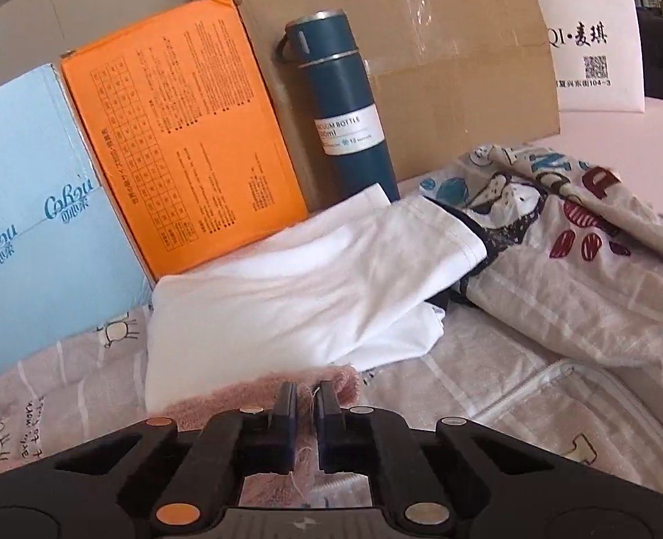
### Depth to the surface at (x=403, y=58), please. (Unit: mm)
approx. 468 mm

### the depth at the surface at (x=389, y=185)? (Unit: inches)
approx. 17.8 in

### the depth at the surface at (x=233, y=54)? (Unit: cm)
approx. 40.8 cm

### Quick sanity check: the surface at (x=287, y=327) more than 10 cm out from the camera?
yes

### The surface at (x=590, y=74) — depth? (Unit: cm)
approx. 58.8 cm

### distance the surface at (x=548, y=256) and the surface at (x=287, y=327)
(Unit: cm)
approx. 18.5 cm

